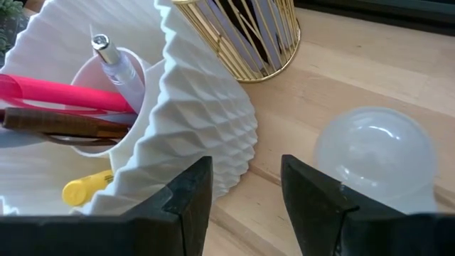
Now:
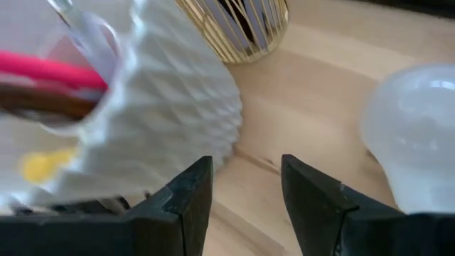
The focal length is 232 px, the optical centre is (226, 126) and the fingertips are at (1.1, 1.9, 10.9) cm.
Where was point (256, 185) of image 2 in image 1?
[270, 201]
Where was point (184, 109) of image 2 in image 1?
[206, 133]
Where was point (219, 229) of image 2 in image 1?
[231, 241]
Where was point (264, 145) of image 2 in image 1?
[278, 162]
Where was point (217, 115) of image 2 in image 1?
[235, 136]
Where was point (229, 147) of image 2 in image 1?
[245, 165]
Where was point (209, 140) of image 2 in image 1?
[227, 160]
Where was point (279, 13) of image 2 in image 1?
[292, 33]
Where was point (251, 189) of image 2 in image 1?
[263, 203]
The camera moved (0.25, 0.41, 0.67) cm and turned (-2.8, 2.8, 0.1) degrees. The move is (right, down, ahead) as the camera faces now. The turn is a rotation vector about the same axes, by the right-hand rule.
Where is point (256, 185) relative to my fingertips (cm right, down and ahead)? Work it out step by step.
In image 1: (270, 201)
Lens distortion: small
Corrected for the turn = (270, 201) rotated by (2.8, -2.8, -0.1) degrees = (258, 188)
Disparity in y = 188 - 185 = 3 px, too small to triangulate
Depth ≈ 17.5 cm
Right of the camera = (x - centre x) · depth / focal length = (256 - 226) · 17.5 / 232 = 2.3 cm
Down from the camera = (y - centre y) · depth / focal length = (185 - 126) · 17.5 / 232 = 4.5 cm
Offset = (right, down, depth) - fingertips = (2.3, 4.5, 17.5) - (1.1, 1.9, 10.9) = (1.2, 2.6, 6.6) cm
If I closed now, would that point be between the fingertips? no
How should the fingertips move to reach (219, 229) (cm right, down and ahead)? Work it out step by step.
In image 1: (231, 241)
Lens distortion: small
Corrected for the turn = (231, 241) rotated by (2.8, -2.8, -0.1) degrees = (220, 227)
Disparity in y = 227 - 229 = -2 px, too small to triangulate
Depth ≈ 17.9 cm
Right of the camera = (x - centre x) · depth / focal length = (219 - 226) · 17.9 / 232 = -0.5 cm
Down from the camera = (y - centre y) · depth / focal length = (229 - 126) · 17.9 / 232 = 7.9 cm
Offset = (right, down, depth) - fingertips = (-0.5, 7.9, 17.9) - (1.1, 1.9, 10.9) = (-1.6, 6.0, 7.0) cm
If I closed now, would that point be between the fingertips? no
